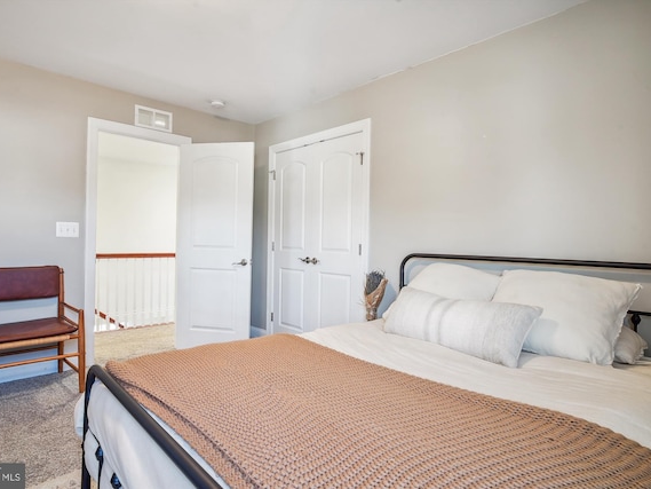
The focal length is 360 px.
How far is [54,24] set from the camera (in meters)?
2.20

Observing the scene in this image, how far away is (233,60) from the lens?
8.71 ft

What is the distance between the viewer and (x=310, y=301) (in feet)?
11.4

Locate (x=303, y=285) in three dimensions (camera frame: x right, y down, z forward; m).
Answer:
(-0.22, 0.40, 3.55)

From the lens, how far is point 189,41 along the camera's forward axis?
2.40 meters

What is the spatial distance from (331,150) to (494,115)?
142 cm

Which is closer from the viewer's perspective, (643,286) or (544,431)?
(544,431)

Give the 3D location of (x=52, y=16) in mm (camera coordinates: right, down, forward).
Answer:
(-1641, -1365, 2123)

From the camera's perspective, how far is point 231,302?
357 centimetres

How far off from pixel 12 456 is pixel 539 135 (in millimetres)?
3275

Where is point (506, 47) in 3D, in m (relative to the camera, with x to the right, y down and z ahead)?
(1.11, -1.21, 2.29)

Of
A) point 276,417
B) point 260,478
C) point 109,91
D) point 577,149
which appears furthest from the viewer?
point 109,91

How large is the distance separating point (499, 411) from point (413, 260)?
1752mm

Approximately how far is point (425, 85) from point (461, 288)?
61.0 inches

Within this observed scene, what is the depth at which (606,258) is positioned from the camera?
191cm

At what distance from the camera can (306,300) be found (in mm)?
3530

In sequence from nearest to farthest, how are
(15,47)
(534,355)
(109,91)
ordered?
(534,355) < (15,47) < (109,91)

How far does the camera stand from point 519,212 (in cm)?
221

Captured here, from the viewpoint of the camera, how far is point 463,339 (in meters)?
1.61

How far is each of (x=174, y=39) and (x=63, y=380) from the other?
8.64ft

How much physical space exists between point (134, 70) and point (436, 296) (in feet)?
9.14

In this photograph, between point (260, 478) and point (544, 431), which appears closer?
point (260, 478)

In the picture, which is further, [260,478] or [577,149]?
[577,149]
